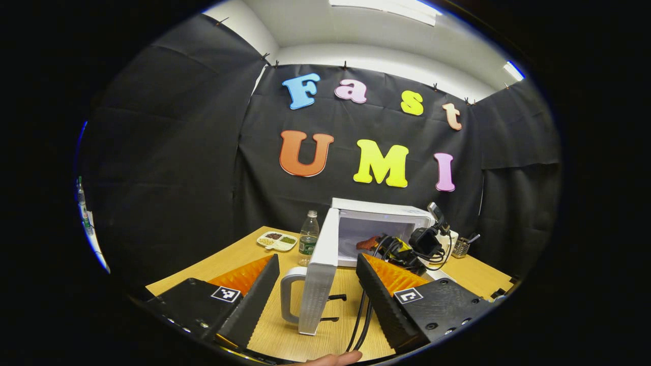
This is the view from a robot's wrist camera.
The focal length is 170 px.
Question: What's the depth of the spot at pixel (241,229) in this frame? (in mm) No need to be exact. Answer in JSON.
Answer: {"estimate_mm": 865}

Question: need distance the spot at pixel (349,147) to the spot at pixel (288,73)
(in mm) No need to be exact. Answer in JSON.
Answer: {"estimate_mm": 779}

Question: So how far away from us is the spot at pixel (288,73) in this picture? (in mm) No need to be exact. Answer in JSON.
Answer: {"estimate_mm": 883}

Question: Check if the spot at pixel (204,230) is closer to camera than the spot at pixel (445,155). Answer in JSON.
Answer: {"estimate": true}

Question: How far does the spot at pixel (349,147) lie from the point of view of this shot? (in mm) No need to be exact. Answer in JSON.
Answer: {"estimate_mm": 915}

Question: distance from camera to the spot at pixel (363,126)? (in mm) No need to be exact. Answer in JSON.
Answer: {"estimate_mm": 920}

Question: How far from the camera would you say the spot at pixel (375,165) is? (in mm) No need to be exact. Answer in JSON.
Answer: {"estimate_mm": 910}

